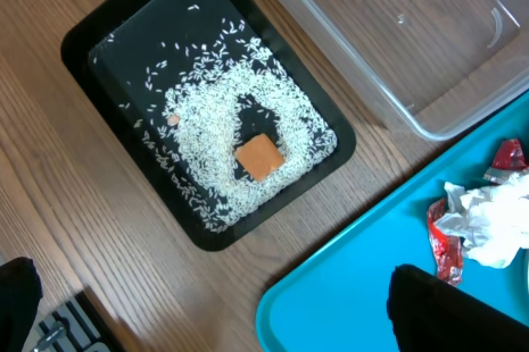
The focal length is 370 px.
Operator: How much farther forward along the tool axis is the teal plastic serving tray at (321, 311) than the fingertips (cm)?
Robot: 19.7 cm
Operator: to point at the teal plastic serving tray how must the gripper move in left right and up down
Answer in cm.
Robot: 11.0 cm to the right; 24.7 cm down
